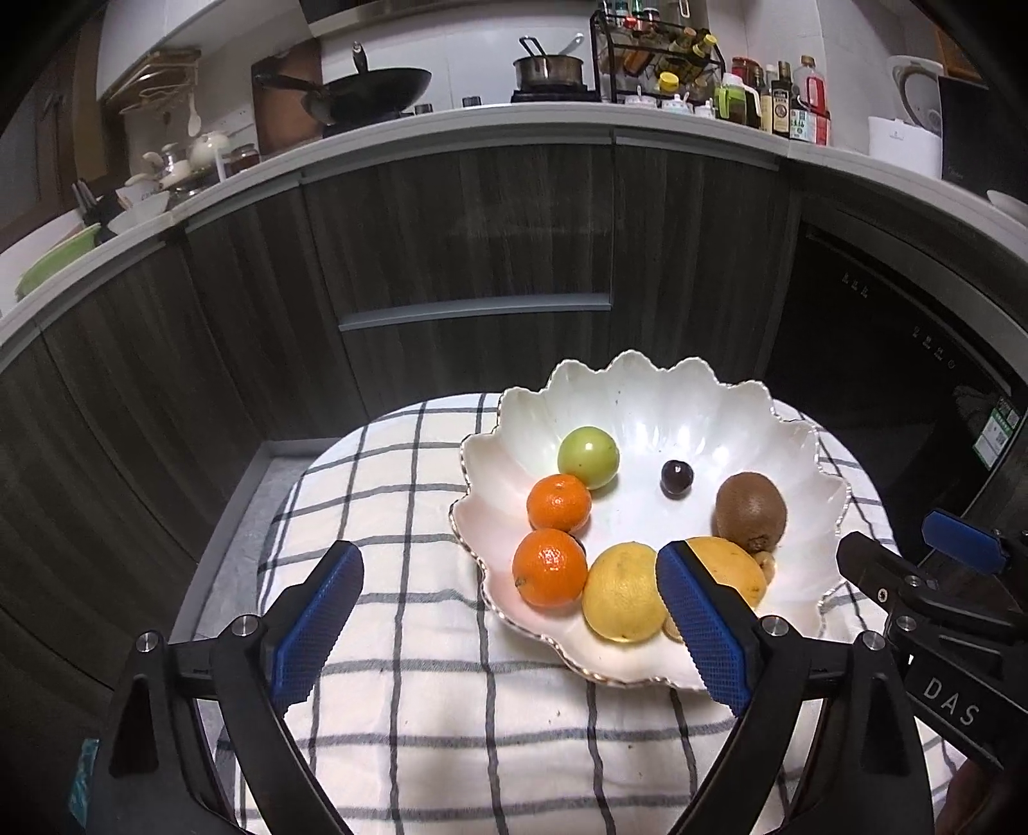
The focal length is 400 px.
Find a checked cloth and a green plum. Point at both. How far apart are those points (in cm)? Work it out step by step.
Checked cloth: pixel (399, 514), depth ≈ 32.2 cm
Green plum: pixel (588, 458), depth ≈ 29.0 cm
Difference in the image plane ≈ 16.0 cm
Depth difference = 32.2 - 29.0 = 3.2 cm
Total distance = √(difference in the image plane² + depth difference²) = √(16.0² + 3.2²) = 16.3 cm
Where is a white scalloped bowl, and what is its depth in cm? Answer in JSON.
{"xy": [656, 412], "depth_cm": 35.1}
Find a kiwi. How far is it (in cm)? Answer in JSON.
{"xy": [750, 511], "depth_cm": 22.9}
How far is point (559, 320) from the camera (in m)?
0.796
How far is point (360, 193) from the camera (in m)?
0.611
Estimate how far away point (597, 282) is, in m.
0.741
